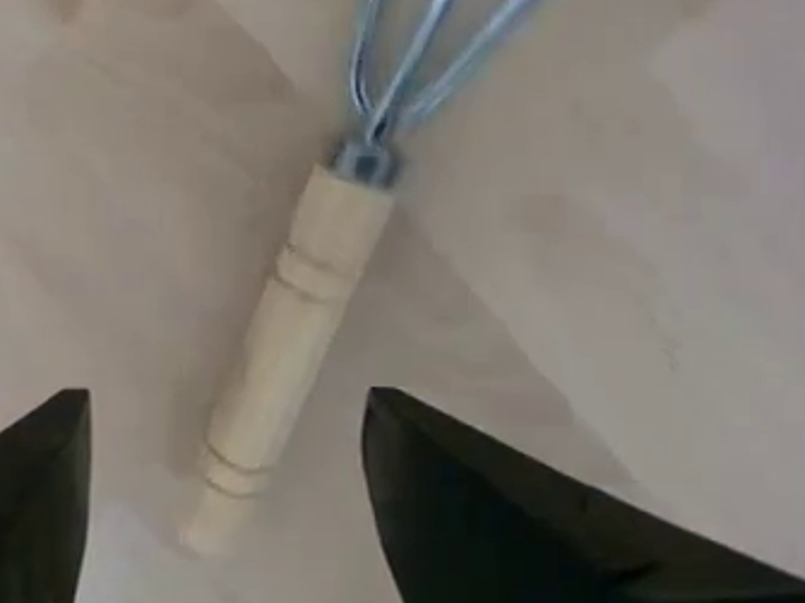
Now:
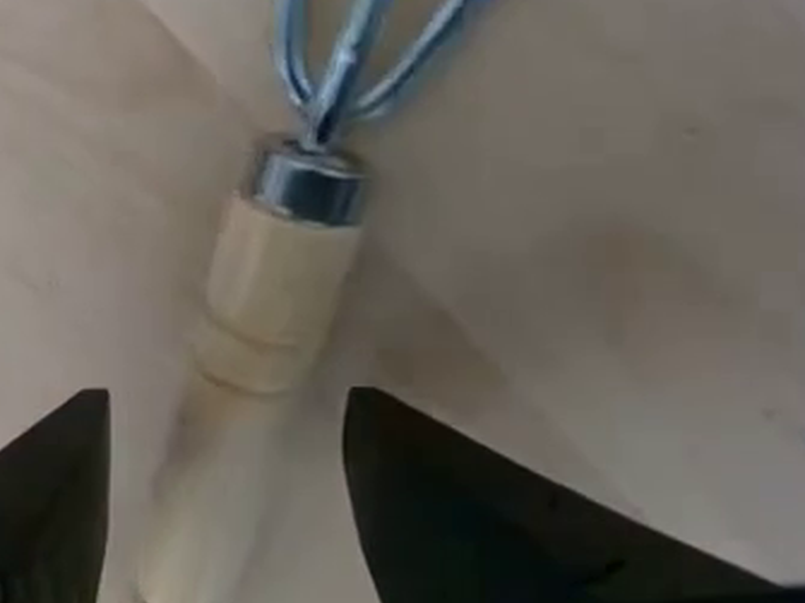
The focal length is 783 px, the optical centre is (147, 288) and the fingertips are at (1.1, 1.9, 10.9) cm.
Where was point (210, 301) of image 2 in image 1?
[299, 240]
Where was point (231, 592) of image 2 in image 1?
[282, 449]
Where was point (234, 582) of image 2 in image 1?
[284, 442]
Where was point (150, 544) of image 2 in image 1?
[235, 412]
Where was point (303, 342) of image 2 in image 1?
[351, 271]
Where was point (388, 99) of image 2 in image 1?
[423, 113]
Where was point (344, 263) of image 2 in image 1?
[384, 218]
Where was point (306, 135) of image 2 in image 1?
[366, 134]
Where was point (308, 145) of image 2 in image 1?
[368, 140]
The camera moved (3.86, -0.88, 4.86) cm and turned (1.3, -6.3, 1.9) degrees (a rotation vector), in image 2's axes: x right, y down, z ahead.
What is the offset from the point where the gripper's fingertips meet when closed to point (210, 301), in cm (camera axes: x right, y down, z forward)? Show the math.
In image 1: (299, 240)
Lens distortion: small
Corrected for the turn = (299, 240) rotated by (-1.3, 6.3, -1.9) degrees = (389, 250)
Parallax in x = 389 - 210 = 179 px
Pixels from centre = 389 - 147 = 242 px
Depth = (focal length · move right - pixels from centre · move ahead) / parallax = (783 · 3.86 - 242 · 4.86) / 179 = (3022.38 - 1176.12) / 179 = 1846.26 / 179 = 10.3 cm
Right of the camera = (x - centre x) · depth / focal length = (210 - 147) · 10.3 / 783 = 0.8 cm
Down from the camera = (y - centre y) · depth / focal length = (301 - 288) · 10.3 / 783 = 0.2 cm
Offset = (right, down, depth) - fingertips = (0.8, 0.2, 10.3) - (1.1, 1.9, 10.9) = (-0.3, -1.7, -0.6) cm
Would closing now pinch that exact spot? maybe
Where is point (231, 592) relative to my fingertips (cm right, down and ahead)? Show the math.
In image 1: (282, 449)
Lens distortion: small
Corrected for the turn = (282, 449) rotated by (-1.3, 6.3, -1.9) degrees = (379, 466)
Parallax in x = 379 - 231 = 148 px
Pixels from centre = 379 - 147 = 232 px
Depth = (focal length · move right - pixels from centre · move ahead) / parallax = (783 · 3.86 - 232 · 4.86) / 148 = (3022.38 - 1127.52) / 148 = 1894.86 / 148 = 12.8 cm
Right of the camera = (x - centre x) · depth / focal length = (231 - 147) · 12.8 / 783 = 1.4 cm
Down from the camera = (y - centre y) · depth / focal length = (592 - 288) · 12.8 / 783 = 5.0 cm
Offset = (right, down, depth) - fingertips = (1.4, 5.0, 12.8) - (1.1, 1.9, 10.9) = (0.3, 3.1, 1.9) cm
Would closing now pinch that exact spot? no
